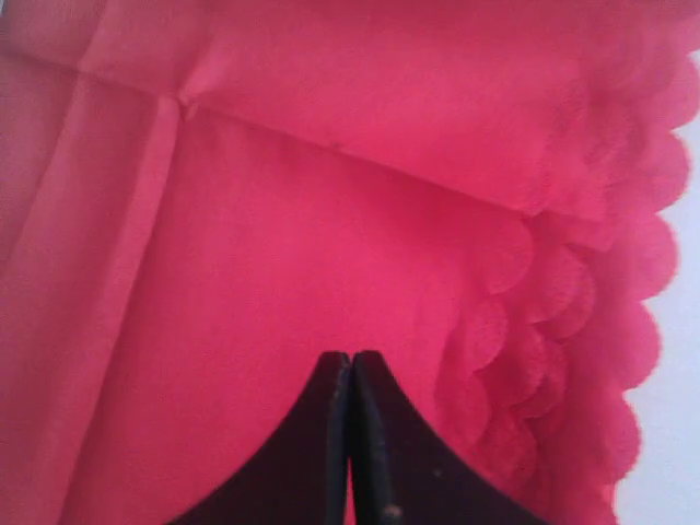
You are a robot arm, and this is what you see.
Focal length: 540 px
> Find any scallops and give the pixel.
(613, 275)
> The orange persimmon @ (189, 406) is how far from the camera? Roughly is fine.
not in this picture
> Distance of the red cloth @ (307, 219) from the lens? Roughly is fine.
10 inches
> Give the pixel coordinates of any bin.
not in frame
